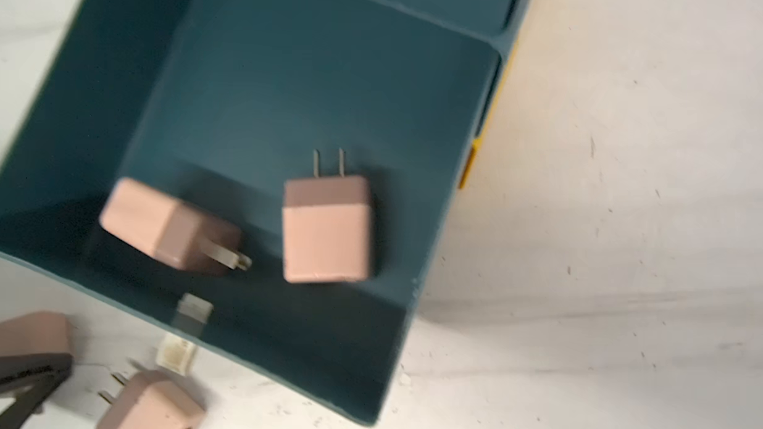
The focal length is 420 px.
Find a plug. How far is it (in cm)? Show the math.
Location: (326, 205)
Opposite edges: (283, 217), (372, 215)
Apparent size = √((372 − 283)² + (217 − 215)²) = 89 px
True size ≈ 4.1 cm
Depth = focal length × true size ÷ apparent size = 420 × 4.1 ÷ 89 = 19.3 cm
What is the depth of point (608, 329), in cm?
27.2
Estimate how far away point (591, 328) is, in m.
0.272
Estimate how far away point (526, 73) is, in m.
0.316
